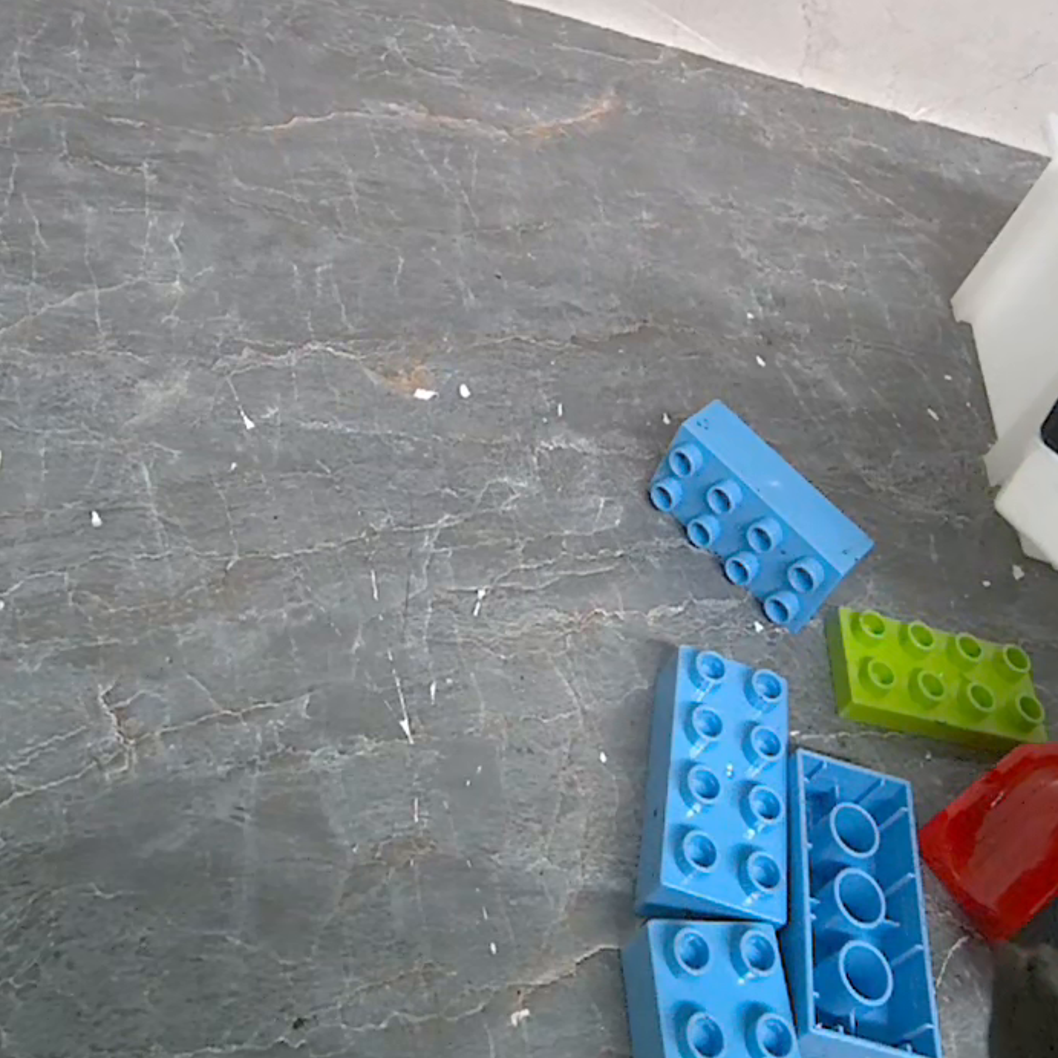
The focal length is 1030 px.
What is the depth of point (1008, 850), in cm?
26.8
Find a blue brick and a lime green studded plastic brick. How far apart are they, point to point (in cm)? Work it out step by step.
Blue brick: pixel (715, 1057), depth ~ 21.5 cm
Lime green studded plastic brick: pixel (920, 680), depth ~ 30.4 cm
Gap across the image ~ 9.7 cm
Depth gap = 30.4 - 21.5 = 8.9 cm
Total distance = sqrt(gap across the image**2 + depth gap**2) = sqrt(9.7**2 + 8.9**2) = 13.2 cm
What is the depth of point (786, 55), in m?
0.57
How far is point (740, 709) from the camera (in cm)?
27.5
